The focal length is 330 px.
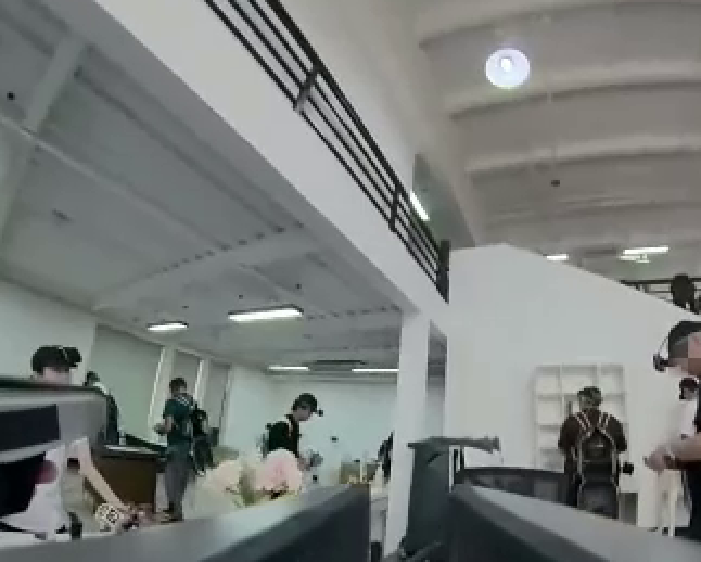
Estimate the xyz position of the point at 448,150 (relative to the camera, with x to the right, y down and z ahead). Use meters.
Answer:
(1.716, -2.431, 5.689)

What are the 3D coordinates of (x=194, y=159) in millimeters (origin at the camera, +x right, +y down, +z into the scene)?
(-1134, -879, 2288)

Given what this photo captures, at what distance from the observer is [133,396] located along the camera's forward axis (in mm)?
6426

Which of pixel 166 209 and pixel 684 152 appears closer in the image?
pixel 166 209

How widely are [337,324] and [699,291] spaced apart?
693.9cm

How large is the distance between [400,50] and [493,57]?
54.28 inches

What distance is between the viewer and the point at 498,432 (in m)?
3.371

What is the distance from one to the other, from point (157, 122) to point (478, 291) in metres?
4.077

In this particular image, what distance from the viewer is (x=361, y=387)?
7.064 m

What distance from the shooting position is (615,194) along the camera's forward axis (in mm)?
6164

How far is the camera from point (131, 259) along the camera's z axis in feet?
12.790

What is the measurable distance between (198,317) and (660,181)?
33.137 feet

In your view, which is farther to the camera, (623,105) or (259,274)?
(623,105)

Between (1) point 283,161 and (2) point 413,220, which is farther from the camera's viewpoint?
(2) point 413,220

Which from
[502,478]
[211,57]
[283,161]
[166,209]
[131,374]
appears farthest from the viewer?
[131,374]

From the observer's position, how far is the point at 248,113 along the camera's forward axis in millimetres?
1760

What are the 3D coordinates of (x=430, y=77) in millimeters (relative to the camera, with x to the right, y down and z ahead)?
(1278, -3635, 5260)

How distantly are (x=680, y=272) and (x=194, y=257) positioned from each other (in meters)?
11.583

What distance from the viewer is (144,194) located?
8.814 ft

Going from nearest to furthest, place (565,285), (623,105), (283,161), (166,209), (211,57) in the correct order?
(211,57), (283,161), (166,209), (565,285), (623,105)

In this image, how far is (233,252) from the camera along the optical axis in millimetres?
3303

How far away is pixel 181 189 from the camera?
260.6cm

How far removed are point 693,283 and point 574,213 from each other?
137.75 inches
